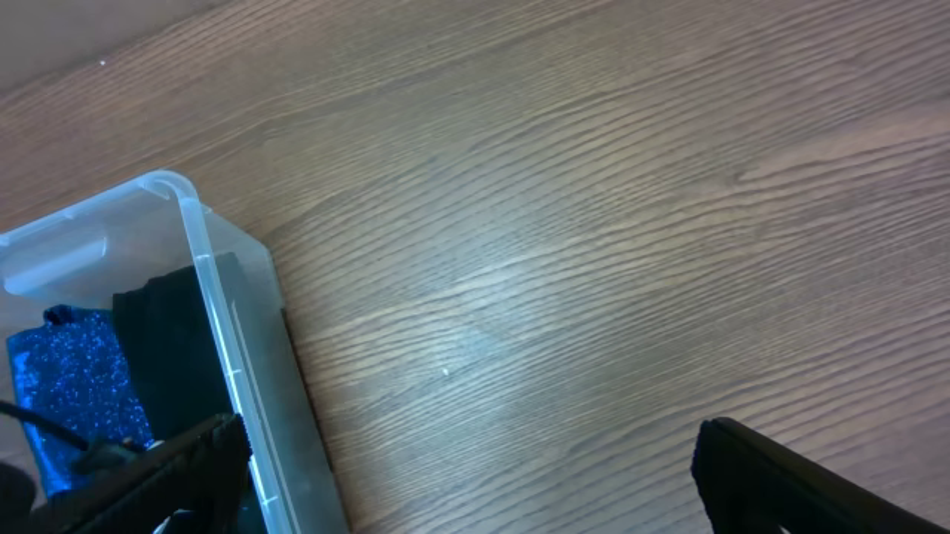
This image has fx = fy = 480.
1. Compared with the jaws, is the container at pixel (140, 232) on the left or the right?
Left.
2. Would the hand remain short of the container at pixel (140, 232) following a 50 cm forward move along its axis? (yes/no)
No.
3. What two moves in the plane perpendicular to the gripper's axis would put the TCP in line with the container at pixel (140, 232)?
Left: 25.3 cm and down: 5.7 cm.
